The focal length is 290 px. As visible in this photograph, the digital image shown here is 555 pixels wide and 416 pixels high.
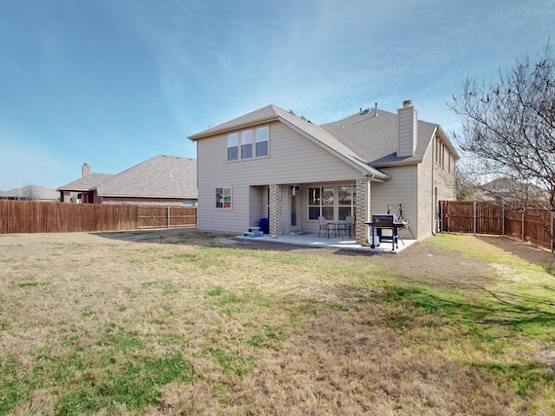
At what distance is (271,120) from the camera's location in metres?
13.6

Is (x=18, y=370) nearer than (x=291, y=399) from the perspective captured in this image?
No

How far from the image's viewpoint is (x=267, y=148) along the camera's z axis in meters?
14.1

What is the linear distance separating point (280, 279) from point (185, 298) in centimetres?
212

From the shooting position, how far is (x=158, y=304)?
4.75 m

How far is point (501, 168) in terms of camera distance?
4316mm

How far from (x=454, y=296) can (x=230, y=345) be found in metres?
4.06

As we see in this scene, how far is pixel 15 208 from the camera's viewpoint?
55.7 ft

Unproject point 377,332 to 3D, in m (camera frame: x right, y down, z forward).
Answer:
(1.29, 1.60, 3.65)

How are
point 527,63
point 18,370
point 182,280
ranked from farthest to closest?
1. point 182,280
2. point 527,63
3. point 18,370

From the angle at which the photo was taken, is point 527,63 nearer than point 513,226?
Yes

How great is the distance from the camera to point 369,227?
1135cm

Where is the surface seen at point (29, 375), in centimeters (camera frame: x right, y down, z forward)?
(-237, 160, 278)

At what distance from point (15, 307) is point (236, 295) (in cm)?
348

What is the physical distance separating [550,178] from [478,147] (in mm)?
1030

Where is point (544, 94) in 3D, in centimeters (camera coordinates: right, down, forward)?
(340, -144, 358)

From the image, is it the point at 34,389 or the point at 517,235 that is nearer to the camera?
the point at 34,389

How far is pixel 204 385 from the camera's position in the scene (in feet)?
8.60

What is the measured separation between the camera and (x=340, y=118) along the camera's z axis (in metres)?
19.8

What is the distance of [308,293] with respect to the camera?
5291 mm

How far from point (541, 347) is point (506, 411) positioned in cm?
161

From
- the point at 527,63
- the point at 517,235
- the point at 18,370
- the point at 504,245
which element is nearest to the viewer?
the point at 18,370

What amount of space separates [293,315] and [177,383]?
1.96m
